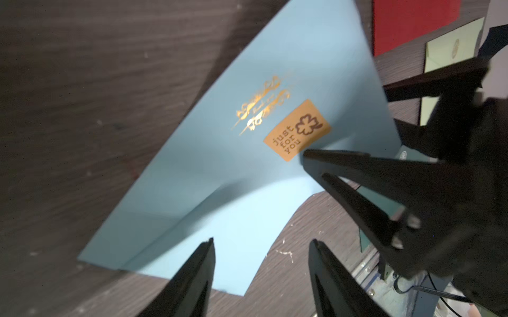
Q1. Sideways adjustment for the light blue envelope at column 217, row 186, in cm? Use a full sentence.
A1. The side offset from the fingertips to the light blue envelope at column 217, row 186 works out to 2.4 cm left.

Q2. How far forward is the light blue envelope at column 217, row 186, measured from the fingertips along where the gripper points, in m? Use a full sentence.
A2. For the fingertips to be even with the light blue envelope at column 217, row 186, the arm must advance 0.026 m.

